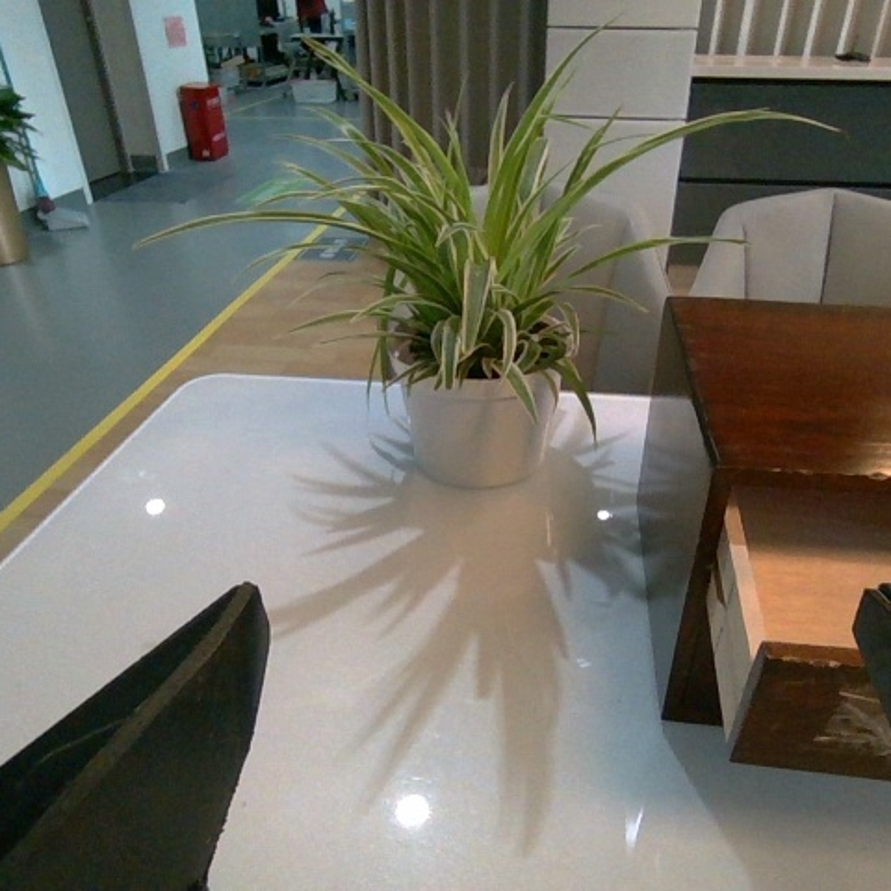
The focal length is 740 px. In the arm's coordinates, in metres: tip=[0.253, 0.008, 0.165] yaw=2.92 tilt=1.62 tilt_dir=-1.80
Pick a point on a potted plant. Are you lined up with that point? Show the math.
Potted plant: at (477, 323)
Spot straight below the gripper: below the picture
Offset right in the picture ≈ -0.010 m
Offset up in the picture ≈ 0.370 m
Picture right, in the arm's axes = (cos(yaw), sin(yaw)) = (cos(2.92), sin(2.92)) = (-0.976, 0.220)
Picture up, in the arm's axes = (-sin(yaw), cos(yaw)) = (-0.220, -0.976)
Move = offset right * picture right + offset up * picture up = -0.010 * (-0.976, 0.220) + 0.370 * (-0.220, -0.976) = (-0.072, -0.363) m
Target = tip + move = (0.253, 0.008) + (-0.072, -0.363) = (0.181, -0.355) m
Distance to move = sqrt((-0.072)^2 + (-0.363)^2) = 0.370 m
Lined up (within 0.02 m)? 0.370 >= 0.02, so no
